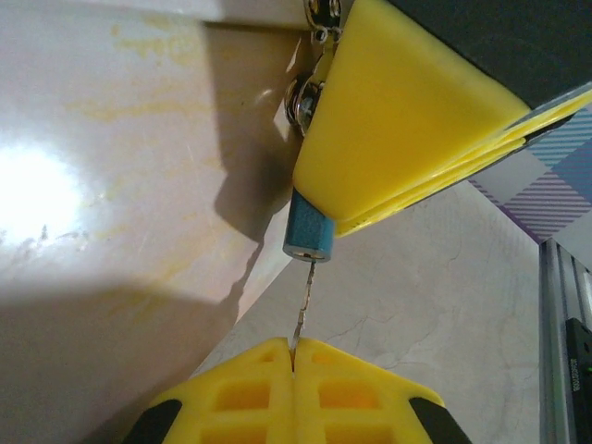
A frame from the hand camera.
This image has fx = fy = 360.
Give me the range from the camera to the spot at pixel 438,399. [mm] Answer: roughly 63 millimetres
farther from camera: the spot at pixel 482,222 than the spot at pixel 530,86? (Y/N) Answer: Y
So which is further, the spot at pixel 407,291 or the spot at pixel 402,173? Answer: the spot at pixel 407,291
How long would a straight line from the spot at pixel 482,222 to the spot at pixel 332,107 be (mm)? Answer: roughly 487 millimetres
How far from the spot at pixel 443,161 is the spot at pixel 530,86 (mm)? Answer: roughly 18 millimetres
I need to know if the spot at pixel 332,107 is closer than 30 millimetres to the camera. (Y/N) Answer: N
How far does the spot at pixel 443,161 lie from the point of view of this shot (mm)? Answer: roughly 64 millimetres
